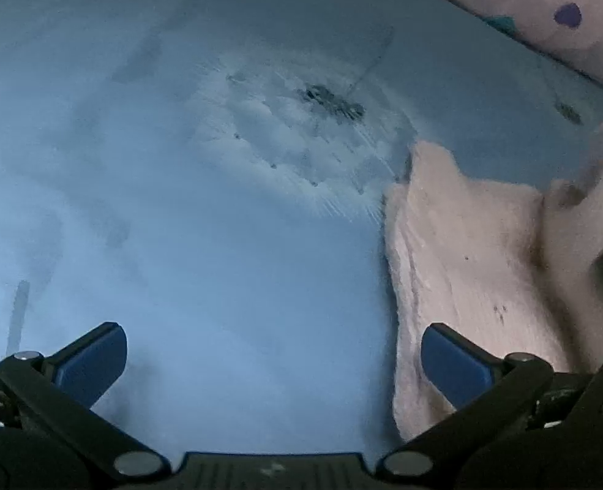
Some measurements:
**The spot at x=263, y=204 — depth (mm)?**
252

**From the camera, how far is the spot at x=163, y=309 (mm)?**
200

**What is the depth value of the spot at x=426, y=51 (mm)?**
448

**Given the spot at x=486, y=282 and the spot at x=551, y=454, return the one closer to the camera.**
spot at x=551, y=454

